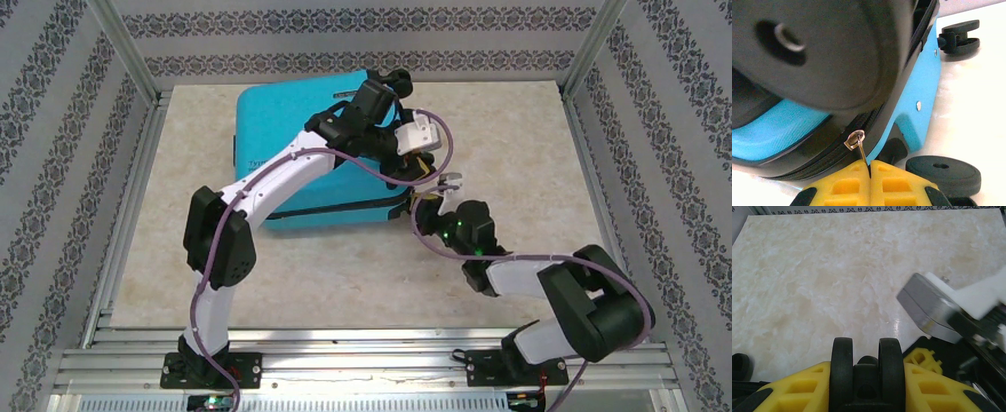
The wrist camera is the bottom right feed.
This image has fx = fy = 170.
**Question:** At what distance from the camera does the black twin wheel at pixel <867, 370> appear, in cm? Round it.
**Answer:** approximately 9cm

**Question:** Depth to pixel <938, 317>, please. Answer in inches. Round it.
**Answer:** approximately 4in

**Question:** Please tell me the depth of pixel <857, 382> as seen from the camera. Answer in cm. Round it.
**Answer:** approximately 8cm

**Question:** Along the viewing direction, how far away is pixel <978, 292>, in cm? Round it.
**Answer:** approximately 9cm

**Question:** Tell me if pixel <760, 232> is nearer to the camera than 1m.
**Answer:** yes

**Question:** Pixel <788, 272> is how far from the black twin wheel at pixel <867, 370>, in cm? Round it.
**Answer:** approximately 38cm

